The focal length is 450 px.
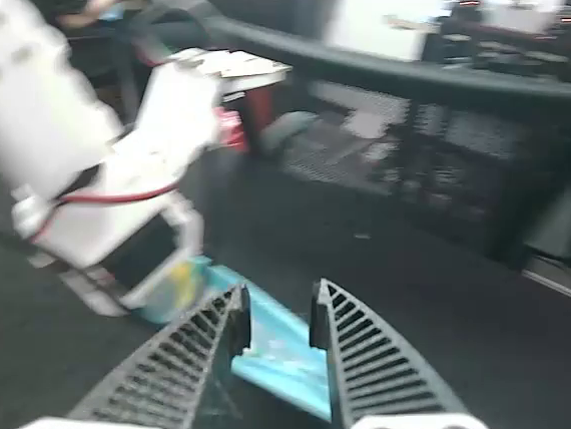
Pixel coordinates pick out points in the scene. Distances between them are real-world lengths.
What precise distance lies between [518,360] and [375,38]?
6.538ft

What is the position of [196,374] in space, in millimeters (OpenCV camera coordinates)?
(-18, 32, 92)

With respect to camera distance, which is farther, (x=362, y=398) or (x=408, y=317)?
(x=408, y=317)

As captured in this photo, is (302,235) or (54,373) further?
(302,235)

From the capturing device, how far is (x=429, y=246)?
1.616 feet

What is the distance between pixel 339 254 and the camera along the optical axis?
1.577 ft

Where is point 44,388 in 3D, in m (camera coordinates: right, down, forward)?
(-0.191, 0.138, 0.361)

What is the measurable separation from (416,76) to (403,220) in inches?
6.65

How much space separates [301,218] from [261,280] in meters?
0.106

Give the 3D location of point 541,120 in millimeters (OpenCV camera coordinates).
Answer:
(226, -83, 403)

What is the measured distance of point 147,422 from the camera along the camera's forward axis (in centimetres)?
7.8

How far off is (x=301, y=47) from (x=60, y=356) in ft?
1.190

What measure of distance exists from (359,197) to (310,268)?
5.37 inches

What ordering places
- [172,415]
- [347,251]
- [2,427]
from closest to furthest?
[172,415], [2,427], [347,251]

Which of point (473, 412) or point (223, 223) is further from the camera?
point (223, 223)

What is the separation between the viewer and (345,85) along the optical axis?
1.512 ft

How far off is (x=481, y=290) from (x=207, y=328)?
1.308ft

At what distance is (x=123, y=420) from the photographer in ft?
0.256

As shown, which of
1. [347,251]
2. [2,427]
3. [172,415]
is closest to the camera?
[172,415]

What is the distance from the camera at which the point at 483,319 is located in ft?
1.370

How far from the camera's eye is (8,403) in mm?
351

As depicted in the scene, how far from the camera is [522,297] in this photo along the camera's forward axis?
0.438 meters

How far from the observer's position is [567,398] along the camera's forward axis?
35.8cm
